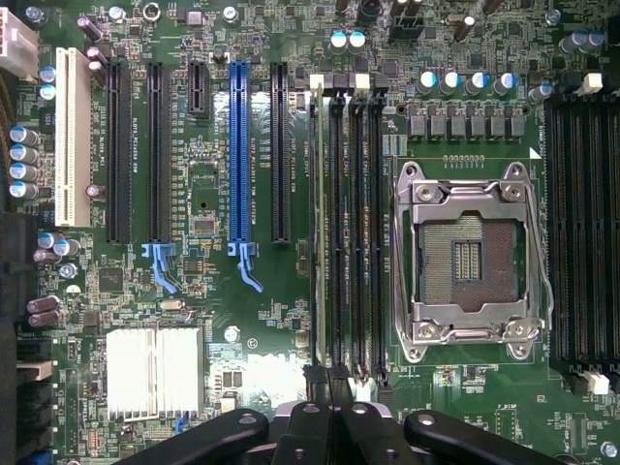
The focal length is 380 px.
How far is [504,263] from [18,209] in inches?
9.91

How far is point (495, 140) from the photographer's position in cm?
20.1

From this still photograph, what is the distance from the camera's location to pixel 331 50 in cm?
19.9

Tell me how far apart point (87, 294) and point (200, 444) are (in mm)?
145

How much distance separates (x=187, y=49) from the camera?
199 millimetres

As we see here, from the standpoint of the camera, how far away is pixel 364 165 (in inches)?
7.81

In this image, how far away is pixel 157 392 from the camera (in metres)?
0.185

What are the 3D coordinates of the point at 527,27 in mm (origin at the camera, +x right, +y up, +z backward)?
(118, 113, -203)

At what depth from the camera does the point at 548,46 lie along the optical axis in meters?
0.203

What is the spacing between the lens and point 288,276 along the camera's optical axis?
0.646 feet

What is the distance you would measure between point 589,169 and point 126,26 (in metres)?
0.255

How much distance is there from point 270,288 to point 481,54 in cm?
16.7

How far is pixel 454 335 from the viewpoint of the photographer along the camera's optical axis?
194 millimetres

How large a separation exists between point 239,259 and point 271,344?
4.7 centimetres

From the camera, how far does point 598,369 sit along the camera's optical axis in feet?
0.616

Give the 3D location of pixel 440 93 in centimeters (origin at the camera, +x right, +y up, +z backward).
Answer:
(6.9, 7.6, -20.1)

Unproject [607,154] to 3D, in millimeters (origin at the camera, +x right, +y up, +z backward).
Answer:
(158, 44, -199)

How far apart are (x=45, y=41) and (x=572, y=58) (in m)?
0.280
